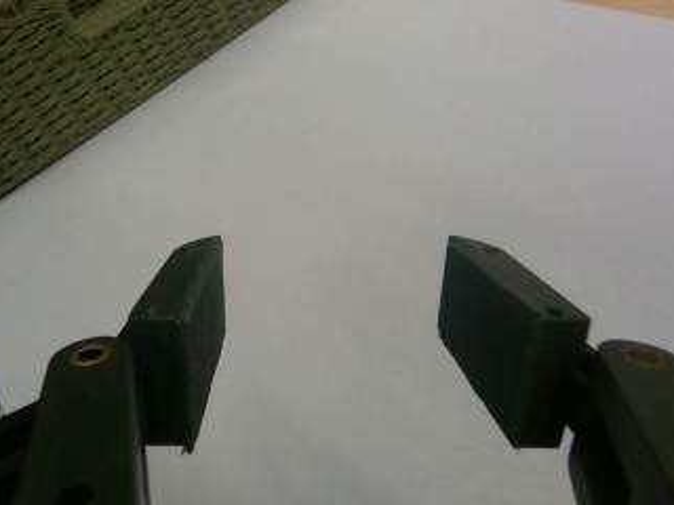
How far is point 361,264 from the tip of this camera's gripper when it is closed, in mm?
158

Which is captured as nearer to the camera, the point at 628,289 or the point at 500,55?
the point at 628,289

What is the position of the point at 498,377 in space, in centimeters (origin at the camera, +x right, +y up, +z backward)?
(2.8, -2.2, -8.4)

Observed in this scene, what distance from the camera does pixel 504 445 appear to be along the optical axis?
20.5cm

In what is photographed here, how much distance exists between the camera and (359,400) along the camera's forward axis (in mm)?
224

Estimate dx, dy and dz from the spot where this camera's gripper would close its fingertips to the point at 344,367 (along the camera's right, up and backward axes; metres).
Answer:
(0.006, -0.052, -0.123)

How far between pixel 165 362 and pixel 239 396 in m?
0.175

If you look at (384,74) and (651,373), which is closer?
(651,373)

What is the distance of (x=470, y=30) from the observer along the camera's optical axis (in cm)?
38.8

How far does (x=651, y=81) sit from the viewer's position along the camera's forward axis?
317 millimetres

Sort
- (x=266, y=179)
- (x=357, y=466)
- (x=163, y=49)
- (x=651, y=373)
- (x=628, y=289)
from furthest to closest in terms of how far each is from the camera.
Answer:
(x=163, y=49) → (x=266, y=179) → (x=628, y=289) → (x=357, y=466) → (x=651, y=373)

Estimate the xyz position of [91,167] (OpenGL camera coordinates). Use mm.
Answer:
(-207, 72, -368)

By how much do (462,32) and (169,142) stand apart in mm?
259

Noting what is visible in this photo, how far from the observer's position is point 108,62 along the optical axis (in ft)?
1.222

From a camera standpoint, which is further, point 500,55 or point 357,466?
point 500,55

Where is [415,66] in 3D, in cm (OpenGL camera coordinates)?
(6.2, 14.9, -37.3)

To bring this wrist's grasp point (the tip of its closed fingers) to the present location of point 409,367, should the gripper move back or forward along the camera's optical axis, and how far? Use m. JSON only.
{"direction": "forward", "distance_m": 0.118}

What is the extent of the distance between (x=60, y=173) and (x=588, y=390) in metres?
0.414

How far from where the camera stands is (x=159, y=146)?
14.53 inches

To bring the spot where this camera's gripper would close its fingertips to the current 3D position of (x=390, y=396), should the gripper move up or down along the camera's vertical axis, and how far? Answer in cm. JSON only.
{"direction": "down", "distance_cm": 6.3}

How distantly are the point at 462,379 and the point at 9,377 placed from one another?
262mm

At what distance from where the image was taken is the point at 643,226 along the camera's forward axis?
0.256 metres

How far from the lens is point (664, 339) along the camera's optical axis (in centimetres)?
22.0

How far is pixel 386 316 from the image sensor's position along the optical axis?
0.248 meters

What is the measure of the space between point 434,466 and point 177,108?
346 mm

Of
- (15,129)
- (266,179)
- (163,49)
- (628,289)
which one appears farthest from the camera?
(163,49)

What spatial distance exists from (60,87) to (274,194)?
21.3 cm
